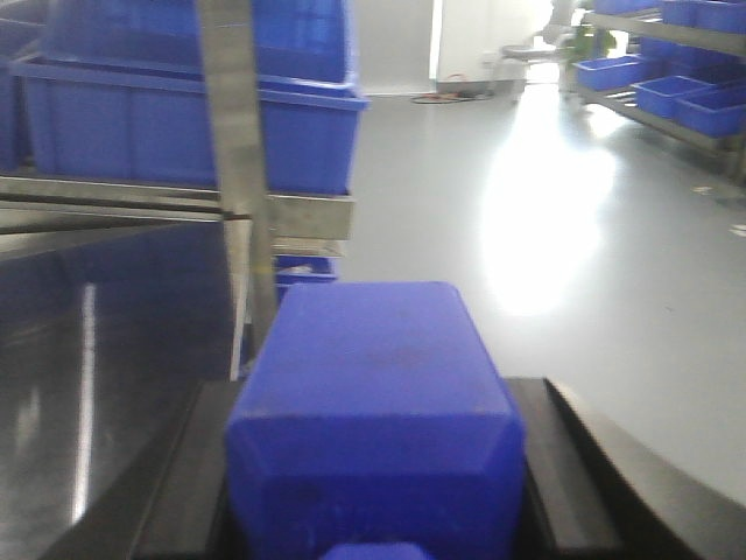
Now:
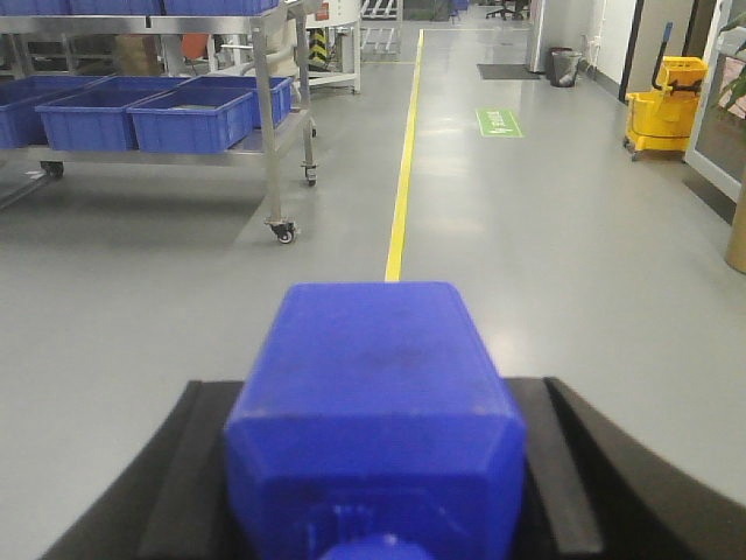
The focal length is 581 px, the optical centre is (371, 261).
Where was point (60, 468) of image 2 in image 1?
hidden
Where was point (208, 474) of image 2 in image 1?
on the gripper
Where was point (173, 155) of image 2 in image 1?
hidden
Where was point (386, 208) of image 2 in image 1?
[470, 198]
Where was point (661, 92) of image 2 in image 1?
out of view
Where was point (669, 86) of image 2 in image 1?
out of view
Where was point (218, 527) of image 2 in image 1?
on the gripper
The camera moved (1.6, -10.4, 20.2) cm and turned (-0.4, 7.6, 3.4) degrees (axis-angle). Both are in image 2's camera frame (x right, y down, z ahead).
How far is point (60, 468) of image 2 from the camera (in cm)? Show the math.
Same point in image 1: hidden, so can't triangulate
Depth by eye ≈ 135.8 cm
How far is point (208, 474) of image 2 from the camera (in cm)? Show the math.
Same point in image 1: it moves with the camera, so can't triangulate
Depth by eye ≈ 9.9 cm
